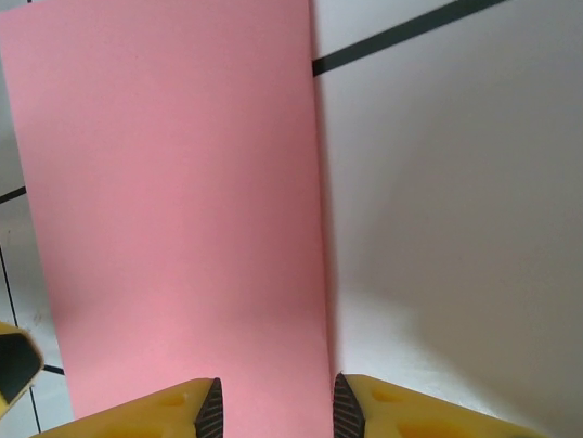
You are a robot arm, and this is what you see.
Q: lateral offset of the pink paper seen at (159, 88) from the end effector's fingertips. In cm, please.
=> I'd say 3.9 cm left.
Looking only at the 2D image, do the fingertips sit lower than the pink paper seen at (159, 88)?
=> Yes.
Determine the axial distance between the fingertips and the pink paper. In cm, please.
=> 8.1 cm.
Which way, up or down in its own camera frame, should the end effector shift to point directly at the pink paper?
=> Move up in the image.
